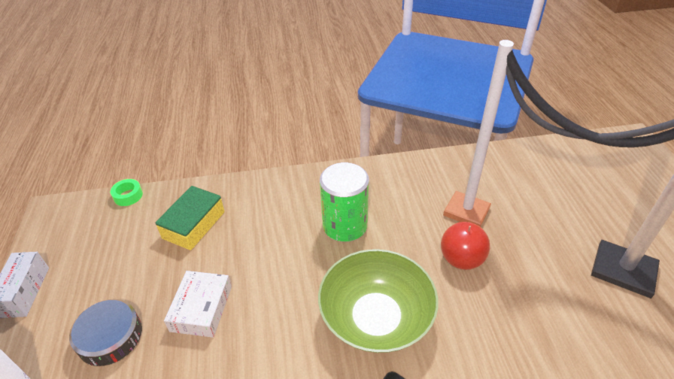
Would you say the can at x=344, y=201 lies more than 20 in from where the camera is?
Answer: Yes.
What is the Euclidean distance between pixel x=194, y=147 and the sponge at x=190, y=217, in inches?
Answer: Roughly 48.5 in.
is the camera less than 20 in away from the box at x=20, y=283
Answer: No.
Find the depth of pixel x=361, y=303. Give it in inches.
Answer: Roughly 27.4 in.
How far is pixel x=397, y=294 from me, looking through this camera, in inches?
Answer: Roughly 27.7 in.
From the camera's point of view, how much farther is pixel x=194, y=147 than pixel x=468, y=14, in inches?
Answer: Roughly 17.5 in.
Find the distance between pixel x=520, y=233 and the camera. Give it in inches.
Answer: Roughly 31.0 in.
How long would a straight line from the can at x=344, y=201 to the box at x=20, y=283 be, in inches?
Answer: Roughly 18.6 in.
